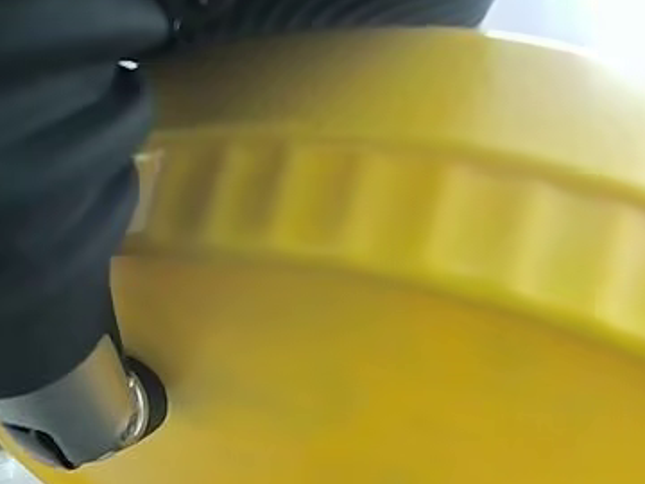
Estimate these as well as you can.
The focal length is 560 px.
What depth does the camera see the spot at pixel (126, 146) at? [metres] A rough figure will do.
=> 0.06 m
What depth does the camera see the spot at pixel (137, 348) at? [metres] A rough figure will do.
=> 0.11 m
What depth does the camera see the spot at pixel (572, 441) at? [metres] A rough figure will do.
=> 0.10 m
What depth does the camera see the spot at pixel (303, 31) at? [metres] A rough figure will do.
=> 0.08 m
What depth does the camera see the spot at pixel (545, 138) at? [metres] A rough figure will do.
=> 0.07 m
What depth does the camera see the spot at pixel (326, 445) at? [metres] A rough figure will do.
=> 0.12 m
